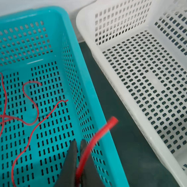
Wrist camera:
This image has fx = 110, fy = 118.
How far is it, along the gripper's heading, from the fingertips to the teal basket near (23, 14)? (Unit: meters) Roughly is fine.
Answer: Approximately 0.19m
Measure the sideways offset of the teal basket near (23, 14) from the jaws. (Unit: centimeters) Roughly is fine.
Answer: Left: 10cm
